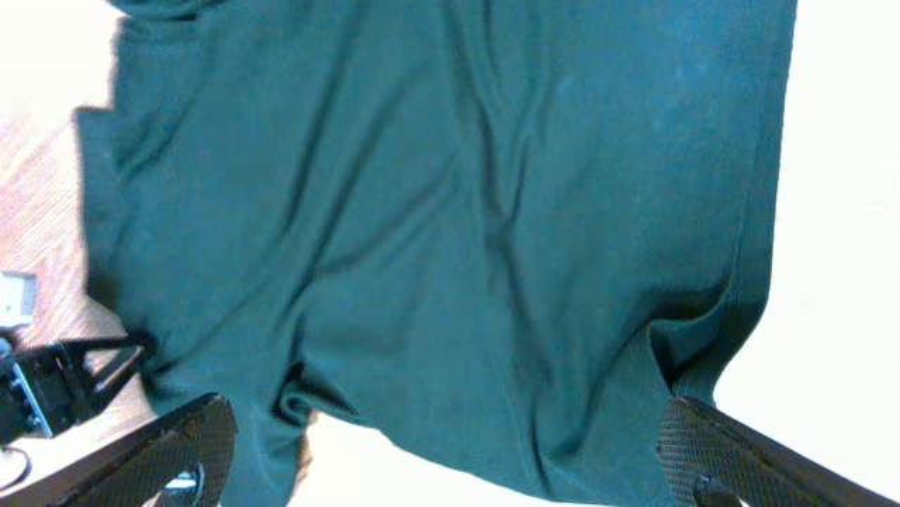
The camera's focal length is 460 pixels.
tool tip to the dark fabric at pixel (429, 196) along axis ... 8.8 inches.
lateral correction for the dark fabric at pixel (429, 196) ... Left.
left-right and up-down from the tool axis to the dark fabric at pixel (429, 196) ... Left: 0.5 inches, then down: 0.9 inches.
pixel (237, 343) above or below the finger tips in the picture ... Above.
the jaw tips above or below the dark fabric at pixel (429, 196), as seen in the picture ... Below.
